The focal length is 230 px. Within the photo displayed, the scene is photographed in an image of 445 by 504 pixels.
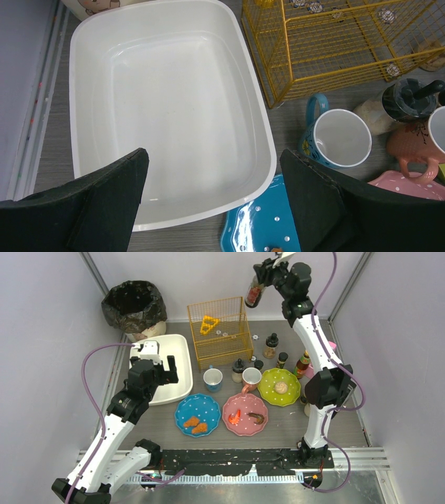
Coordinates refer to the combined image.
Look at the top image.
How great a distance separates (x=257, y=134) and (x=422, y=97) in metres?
0.233

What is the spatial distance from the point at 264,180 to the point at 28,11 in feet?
1.870

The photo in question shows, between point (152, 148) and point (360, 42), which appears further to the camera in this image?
point (360, 42)

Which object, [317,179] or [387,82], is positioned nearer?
[317,179]

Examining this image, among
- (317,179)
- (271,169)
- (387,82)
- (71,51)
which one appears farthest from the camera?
(387,82)

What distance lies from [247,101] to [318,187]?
297 millimetres

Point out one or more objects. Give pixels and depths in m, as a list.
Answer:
- tub (173, 99): 0.420 m

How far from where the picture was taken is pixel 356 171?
0.398 metres

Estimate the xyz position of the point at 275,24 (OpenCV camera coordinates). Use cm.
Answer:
(11.5, -22.1, 48.5)

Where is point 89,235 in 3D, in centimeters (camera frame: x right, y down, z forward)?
(-4.6, 3.7, 7.7)

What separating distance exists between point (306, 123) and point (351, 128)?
0.254ft

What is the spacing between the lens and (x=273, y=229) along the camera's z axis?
356 millimetres

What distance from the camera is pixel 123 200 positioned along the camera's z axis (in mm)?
107

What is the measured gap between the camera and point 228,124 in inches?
16.17

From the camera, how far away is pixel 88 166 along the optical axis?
0.319m

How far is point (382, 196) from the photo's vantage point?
70 mm

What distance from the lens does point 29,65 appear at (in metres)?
0.462

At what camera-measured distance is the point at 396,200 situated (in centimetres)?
6.2
